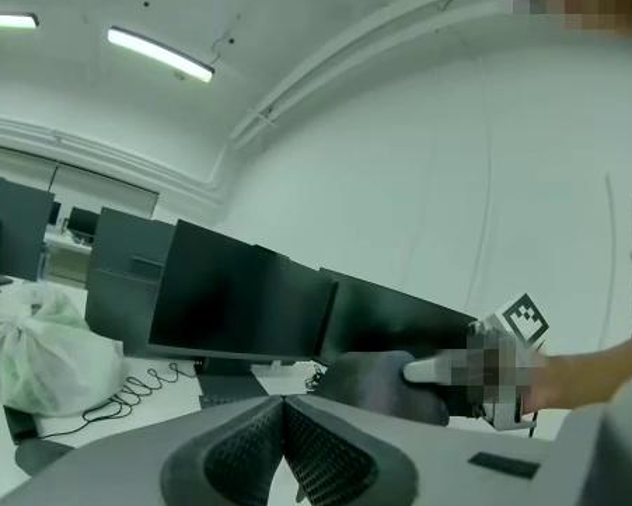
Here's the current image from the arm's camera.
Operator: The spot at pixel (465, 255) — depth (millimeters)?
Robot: 791
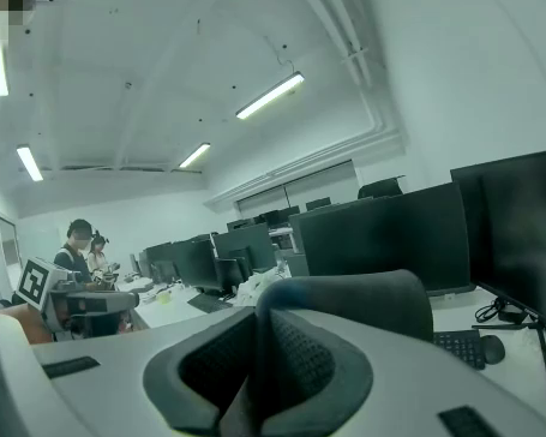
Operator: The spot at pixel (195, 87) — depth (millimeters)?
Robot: 2339
